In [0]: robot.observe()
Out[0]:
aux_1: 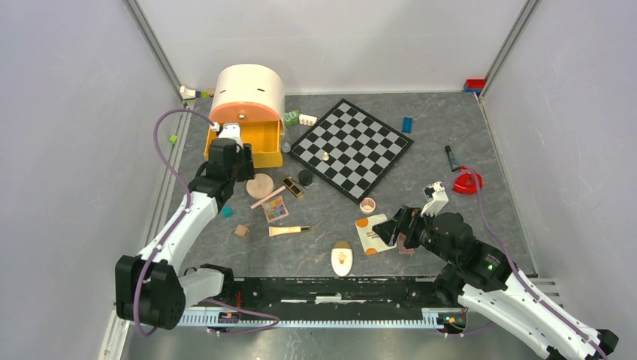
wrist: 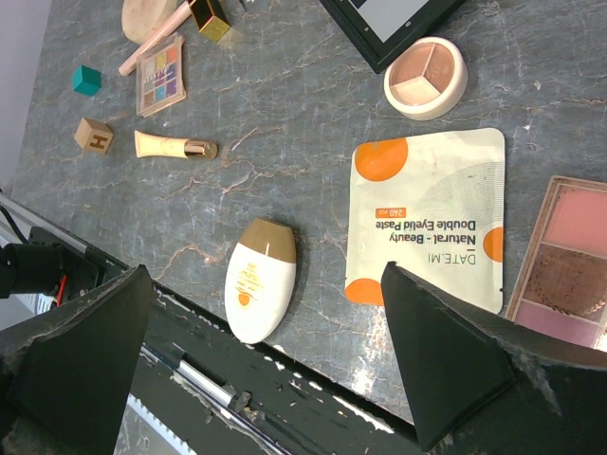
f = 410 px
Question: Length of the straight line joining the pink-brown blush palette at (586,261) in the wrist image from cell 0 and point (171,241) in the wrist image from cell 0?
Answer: ~33.5 centimeters.

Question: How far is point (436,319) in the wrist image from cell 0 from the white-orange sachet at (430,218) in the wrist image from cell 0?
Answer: ~17.1 centimeters.

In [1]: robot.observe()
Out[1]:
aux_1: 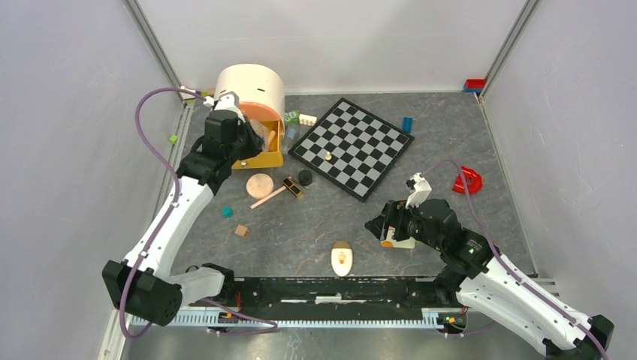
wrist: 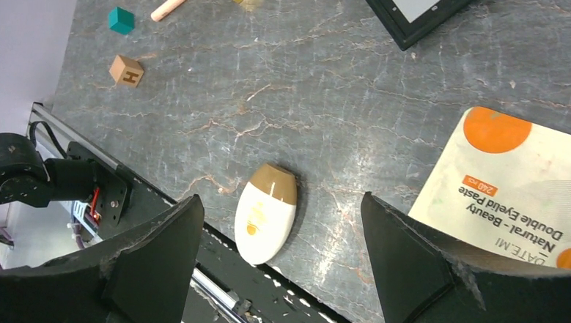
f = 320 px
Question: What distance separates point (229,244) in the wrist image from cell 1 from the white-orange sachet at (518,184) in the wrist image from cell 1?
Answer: ~26.8 centimeters.

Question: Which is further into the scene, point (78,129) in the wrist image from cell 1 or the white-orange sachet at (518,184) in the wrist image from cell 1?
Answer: Point (78,129) in the wrist image from cell 1.

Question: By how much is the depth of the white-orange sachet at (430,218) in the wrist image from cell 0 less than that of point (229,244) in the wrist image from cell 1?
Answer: 8.0 centimeters.

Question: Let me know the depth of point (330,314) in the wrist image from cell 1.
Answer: ~27.7 centimeters.

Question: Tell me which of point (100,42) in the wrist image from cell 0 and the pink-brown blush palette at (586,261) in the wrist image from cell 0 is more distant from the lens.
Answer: Point (100,42) in the wrist image from cell 0.

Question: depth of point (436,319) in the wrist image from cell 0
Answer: ~10.5 centimeters.

